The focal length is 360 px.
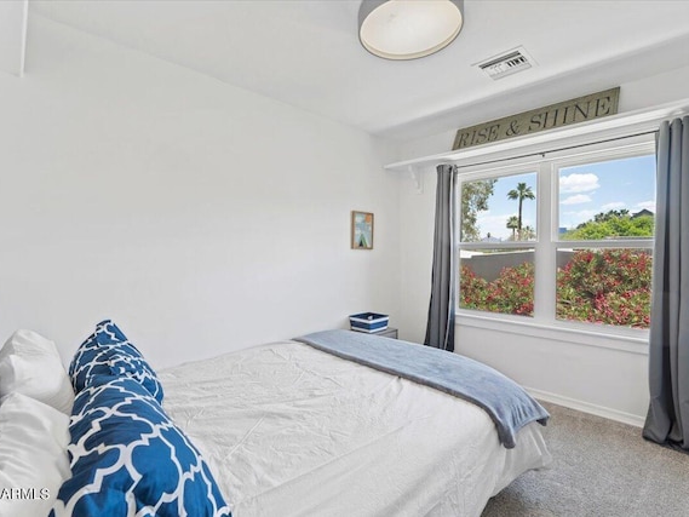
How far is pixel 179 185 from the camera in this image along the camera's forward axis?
233 cm

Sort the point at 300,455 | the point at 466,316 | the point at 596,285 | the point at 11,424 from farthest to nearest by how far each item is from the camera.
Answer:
the point at 466,316, the point at 596,285, the point at 300,455, the point at 11,424

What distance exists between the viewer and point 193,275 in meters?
2.40

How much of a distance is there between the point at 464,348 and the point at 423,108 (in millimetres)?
2183

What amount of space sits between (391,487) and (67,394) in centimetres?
112

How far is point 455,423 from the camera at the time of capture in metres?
1.42

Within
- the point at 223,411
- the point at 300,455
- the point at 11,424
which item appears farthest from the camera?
the point at 223,411

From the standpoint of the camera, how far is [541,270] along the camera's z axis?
9.79 ft

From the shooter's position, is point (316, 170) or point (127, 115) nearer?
point (127, 115)

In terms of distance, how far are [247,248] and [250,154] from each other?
0.70m

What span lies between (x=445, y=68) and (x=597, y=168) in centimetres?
148

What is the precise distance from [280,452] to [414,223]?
2932 mm

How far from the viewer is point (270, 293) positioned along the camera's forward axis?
2.83 meters

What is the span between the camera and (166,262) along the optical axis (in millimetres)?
2283

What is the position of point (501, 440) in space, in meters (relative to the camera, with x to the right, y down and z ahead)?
(0.66, 0.76, 1.50)

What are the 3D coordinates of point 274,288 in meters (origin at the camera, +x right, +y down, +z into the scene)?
(-0.55, 0.24, 2.85)

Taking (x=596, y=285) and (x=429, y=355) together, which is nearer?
(x=429, y=355)

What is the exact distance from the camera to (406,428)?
4.47ft

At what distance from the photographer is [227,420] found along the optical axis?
1.41 meters

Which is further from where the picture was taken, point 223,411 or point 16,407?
point 223,411

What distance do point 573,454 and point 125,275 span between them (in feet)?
9.31

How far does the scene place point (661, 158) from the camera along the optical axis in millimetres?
2267

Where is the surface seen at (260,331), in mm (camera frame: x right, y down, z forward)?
(-635, 553, 2764)
